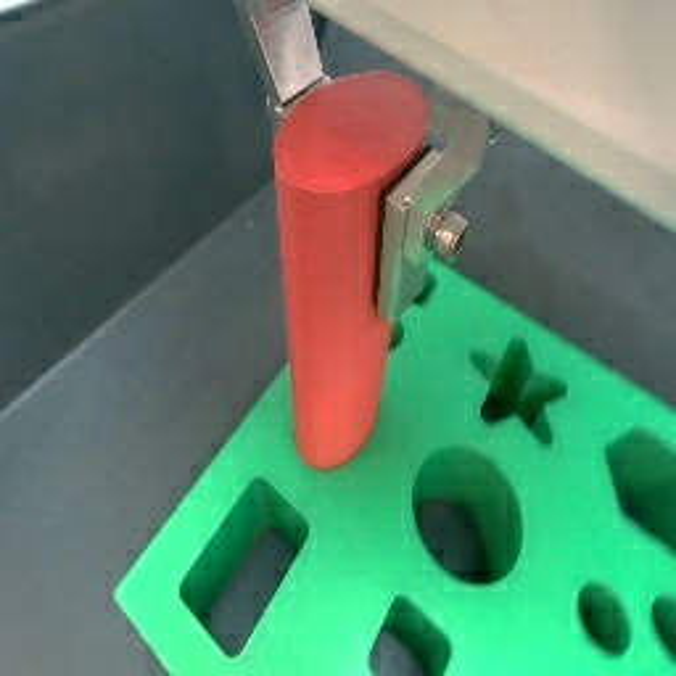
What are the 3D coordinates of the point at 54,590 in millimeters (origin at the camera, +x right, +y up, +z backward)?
(-148, -101, -218)

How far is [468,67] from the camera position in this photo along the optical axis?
0.078m

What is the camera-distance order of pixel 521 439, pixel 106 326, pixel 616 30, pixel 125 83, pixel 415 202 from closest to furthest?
pixel 616 30 → pixel 415 202 → pixel 521 439 → pixel 125 83 → pixel 106 326

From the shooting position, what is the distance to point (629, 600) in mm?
180

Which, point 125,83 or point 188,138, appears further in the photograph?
point 188,138

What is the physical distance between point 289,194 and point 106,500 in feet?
0.680

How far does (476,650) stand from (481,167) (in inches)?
10.12

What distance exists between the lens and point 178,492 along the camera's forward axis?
0.248 m

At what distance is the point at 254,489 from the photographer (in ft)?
0.681

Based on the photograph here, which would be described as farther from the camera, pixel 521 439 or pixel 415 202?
pixel 521 439

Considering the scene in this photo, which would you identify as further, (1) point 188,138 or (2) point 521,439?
(1) point 188,138

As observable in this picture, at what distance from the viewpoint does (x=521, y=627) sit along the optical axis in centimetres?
17.3

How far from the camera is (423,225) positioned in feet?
0.350

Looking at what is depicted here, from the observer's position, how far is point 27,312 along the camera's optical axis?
0.873 feet

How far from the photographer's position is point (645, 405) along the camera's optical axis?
0.232 metres

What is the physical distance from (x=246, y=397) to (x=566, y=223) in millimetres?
248

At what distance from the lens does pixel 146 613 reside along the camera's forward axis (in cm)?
17.0

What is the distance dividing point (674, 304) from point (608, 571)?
0.165 m

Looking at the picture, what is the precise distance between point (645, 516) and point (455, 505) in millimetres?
109

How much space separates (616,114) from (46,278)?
0.310 m

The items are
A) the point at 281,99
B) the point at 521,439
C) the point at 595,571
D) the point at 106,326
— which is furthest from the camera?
the point at 106,326

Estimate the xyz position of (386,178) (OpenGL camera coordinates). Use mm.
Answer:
(15, 31, -108)

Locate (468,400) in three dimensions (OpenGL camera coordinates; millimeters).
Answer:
(77, -26, -229)
